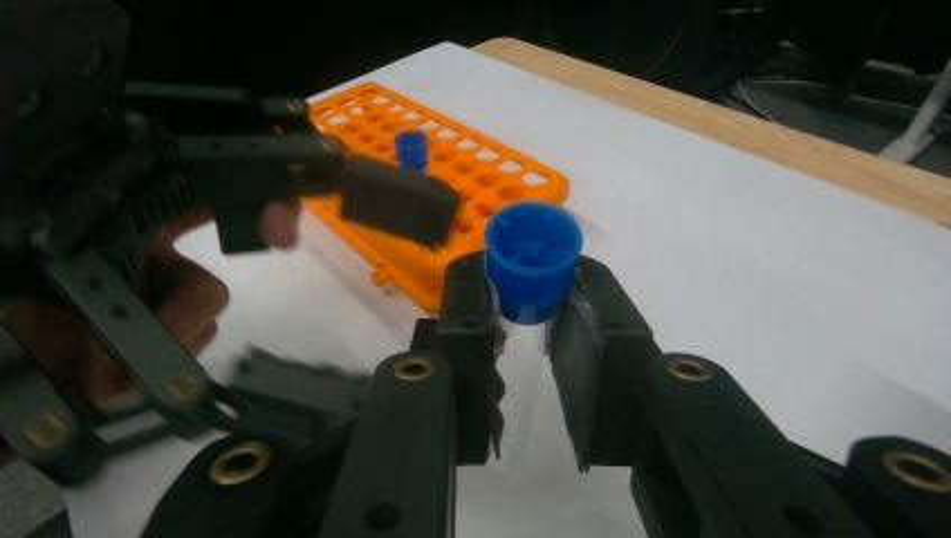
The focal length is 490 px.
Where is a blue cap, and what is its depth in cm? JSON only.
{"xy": [532, 232], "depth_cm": 8.0}
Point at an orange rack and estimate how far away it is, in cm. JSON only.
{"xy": [496, 175], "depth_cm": 32.8}
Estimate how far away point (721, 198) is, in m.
0.364
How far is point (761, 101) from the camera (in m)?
1.652
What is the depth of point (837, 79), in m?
1.418
